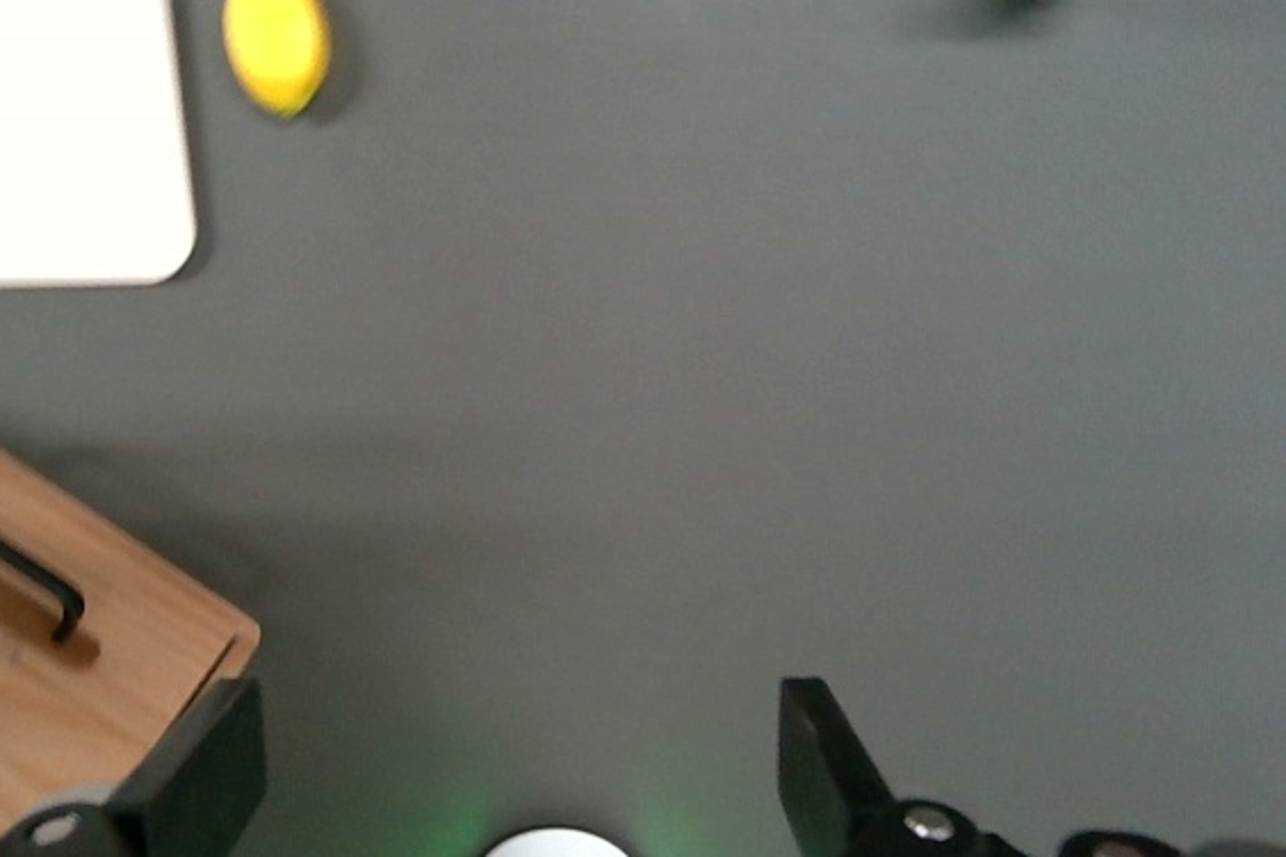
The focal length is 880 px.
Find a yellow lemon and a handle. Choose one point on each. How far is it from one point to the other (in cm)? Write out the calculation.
Yellow lemon: at (274, 21), depth ≈ 51.8 cm
Handle: at (71, 602), depth ≈ 51.4 cm
Offset across the image ≈ 36.4 cm
Depth offset = 51.8 − 51.4 = 0.4 cm
Straight-line distance = √(offset across the image² + depth offset²) = √(36.4² + 0.4²) = 36.4 cm
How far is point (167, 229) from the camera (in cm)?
58.2
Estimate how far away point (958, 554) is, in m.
0.66
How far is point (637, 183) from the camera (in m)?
0.58
